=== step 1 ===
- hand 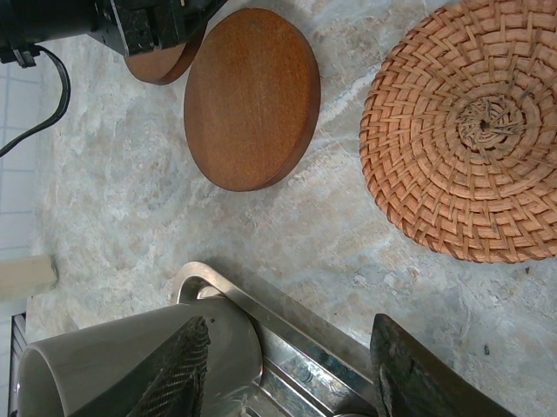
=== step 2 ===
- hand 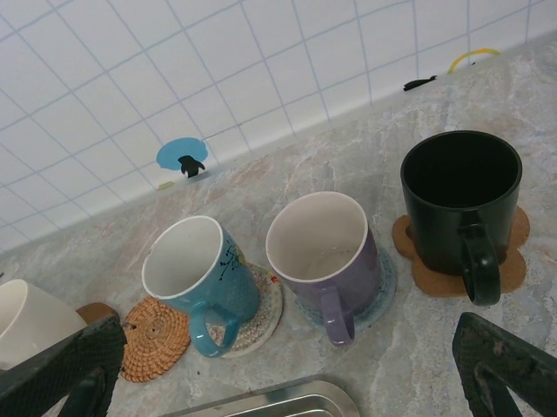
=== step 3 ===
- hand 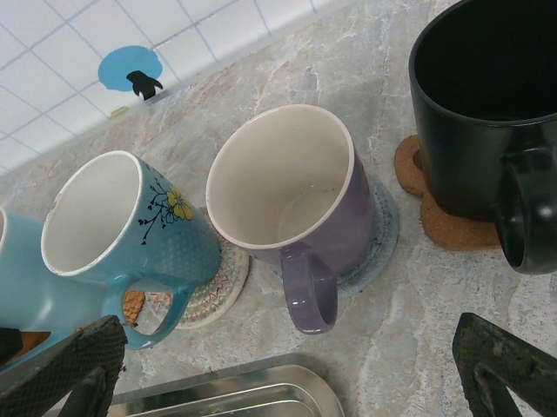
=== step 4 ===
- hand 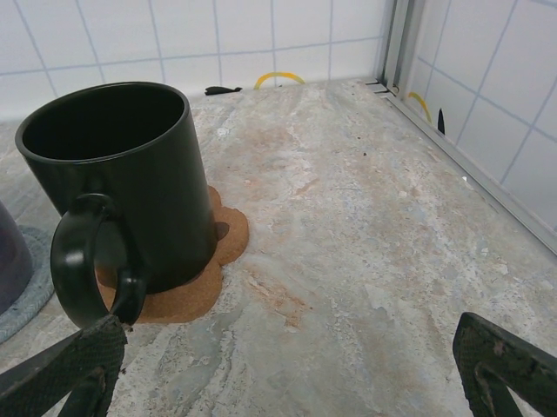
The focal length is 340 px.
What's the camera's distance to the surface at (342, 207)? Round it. 26 cm from the camera.
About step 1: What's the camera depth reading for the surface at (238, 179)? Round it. Looks like 21 cm.
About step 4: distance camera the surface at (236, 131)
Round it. Roughly 35 cm.
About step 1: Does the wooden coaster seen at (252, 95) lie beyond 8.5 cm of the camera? Yes
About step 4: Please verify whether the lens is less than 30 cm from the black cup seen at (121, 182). Yes
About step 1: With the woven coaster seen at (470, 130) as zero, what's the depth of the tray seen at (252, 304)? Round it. Depth difference is 8 cm.
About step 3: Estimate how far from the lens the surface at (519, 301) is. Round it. I'd say 19 cm.
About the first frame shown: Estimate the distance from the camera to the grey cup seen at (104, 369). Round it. It's 16 cm away.
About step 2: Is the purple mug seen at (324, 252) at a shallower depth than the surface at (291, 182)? Yes
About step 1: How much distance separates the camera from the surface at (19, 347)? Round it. 60 cm, roughly.
